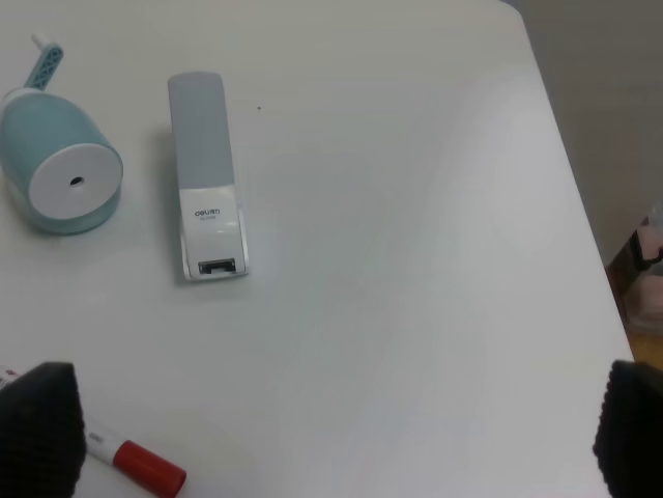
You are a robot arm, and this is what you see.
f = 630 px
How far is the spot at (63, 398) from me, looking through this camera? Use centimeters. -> 11.0
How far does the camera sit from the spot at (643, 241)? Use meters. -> 1.209
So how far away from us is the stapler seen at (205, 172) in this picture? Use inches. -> 15.8
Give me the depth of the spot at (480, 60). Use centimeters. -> 59.1
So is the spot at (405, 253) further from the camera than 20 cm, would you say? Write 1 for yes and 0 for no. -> 1
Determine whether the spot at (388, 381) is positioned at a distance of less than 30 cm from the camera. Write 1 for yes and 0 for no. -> 0
